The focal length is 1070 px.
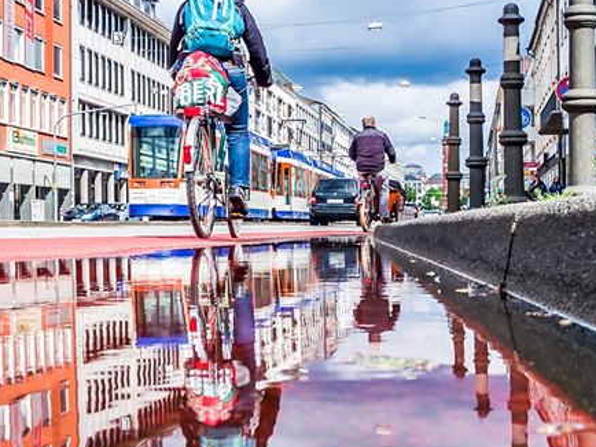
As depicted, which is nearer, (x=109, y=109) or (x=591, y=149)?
(x=591, y=149)

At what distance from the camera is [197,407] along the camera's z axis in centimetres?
211

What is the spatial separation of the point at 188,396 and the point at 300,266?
5798mm

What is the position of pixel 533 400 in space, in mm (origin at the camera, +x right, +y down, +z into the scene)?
(494, 371, 2231)

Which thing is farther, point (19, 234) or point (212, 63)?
point (19, 234)

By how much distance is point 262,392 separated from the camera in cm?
231

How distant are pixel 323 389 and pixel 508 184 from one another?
8.82 m

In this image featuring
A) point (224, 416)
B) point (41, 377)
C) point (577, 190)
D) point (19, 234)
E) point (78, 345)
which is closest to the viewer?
point (224, 416)

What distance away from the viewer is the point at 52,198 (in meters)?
56.4

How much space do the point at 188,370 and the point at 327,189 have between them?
36768mm

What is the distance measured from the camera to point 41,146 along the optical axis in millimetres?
55567

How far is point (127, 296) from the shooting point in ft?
16.1

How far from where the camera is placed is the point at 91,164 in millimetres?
62222

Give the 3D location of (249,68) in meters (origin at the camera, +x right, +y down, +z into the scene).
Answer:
(-0.48, -1.54, 10.61)

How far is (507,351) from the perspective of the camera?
3.07m

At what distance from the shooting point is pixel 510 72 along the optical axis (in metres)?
12.6

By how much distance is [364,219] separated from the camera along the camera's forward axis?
20.3 m

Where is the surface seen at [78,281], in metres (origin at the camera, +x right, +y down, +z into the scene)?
(-1.20, 0.31, 5.94)

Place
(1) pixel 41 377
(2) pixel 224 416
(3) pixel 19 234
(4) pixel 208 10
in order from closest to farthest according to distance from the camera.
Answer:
1. (2) pixel 224 416
2. (1) pixel 41 377
3. (4) pixel 208 10
4. (3) pixel 19 234

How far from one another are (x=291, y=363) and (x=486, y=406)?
29.0 inches

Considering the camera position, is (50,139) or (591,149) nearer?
(591,149)

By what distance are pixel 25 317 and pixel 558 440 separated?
8.33 feet

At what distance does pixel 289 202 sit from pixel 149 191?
10282 millimetres
